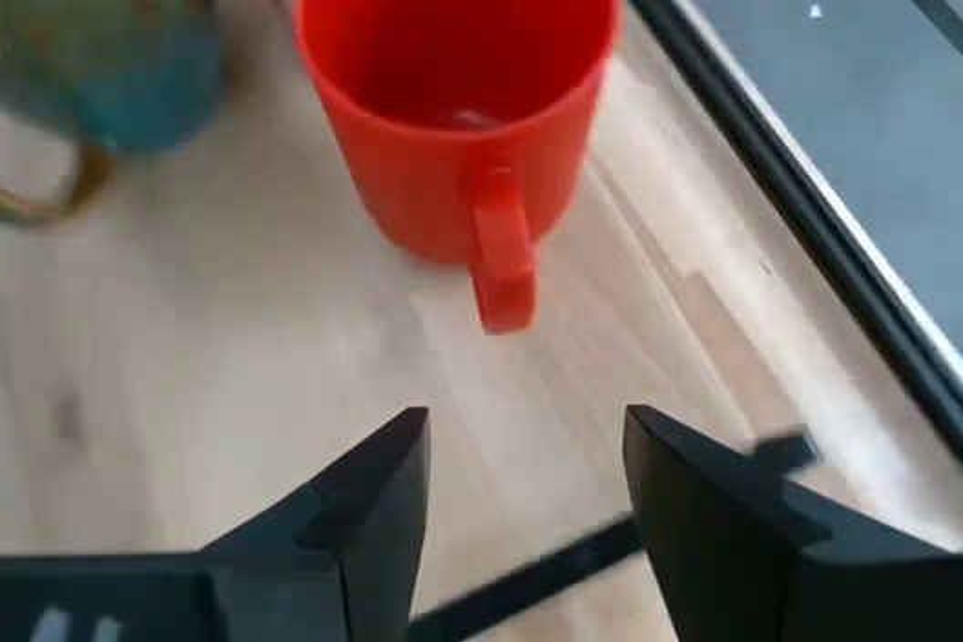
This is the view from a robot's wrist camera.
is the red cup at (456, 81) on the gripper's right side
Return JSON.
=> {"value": false}
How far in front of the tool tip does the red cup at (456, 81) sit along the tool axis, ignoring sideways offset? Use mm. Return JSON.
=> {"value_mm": 130}
